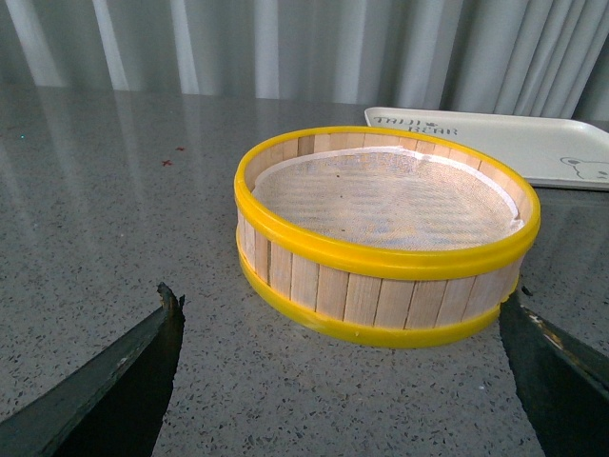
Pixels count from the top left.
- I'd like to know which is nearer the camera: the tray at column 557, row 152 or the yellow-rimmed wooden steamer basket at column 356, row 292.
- The yellow-rimmed wooden steamer basket.
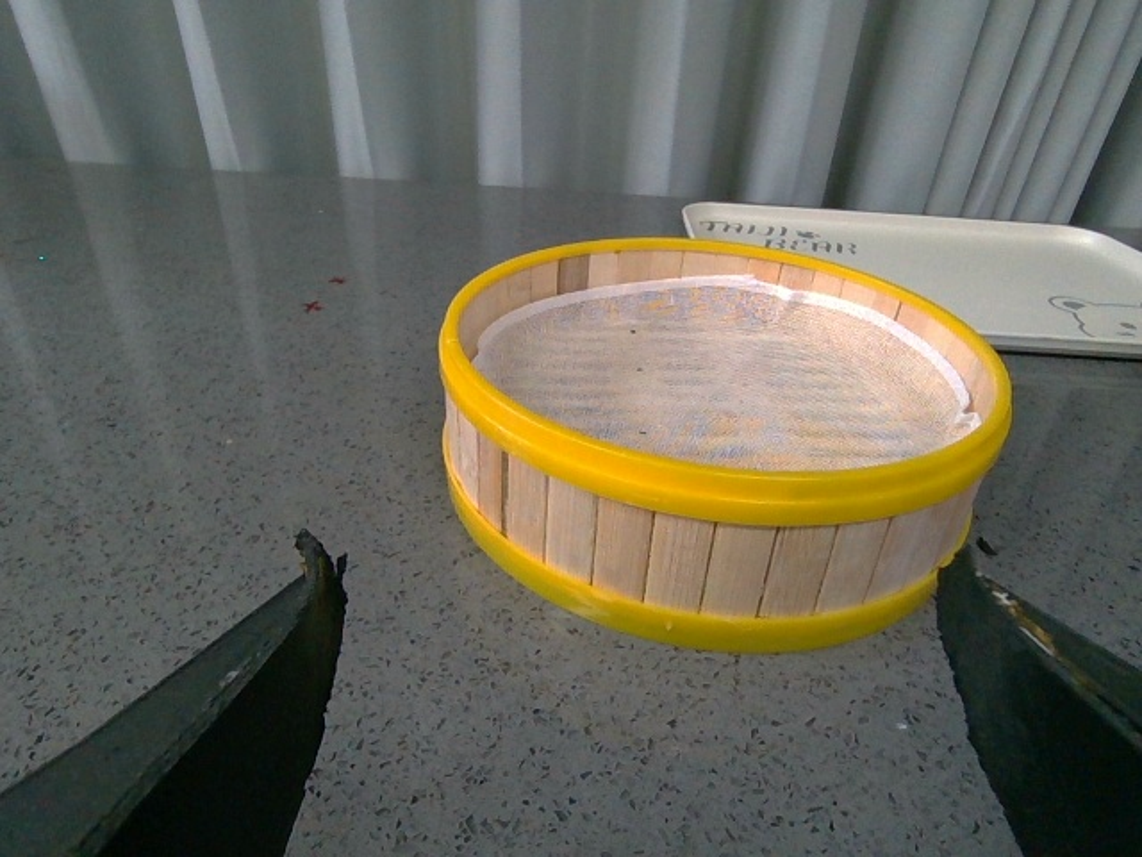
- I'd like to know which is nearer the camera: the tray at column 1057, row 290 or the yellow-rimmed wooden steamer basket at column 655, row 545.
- The yellow-rimmed wooden steamer basket.
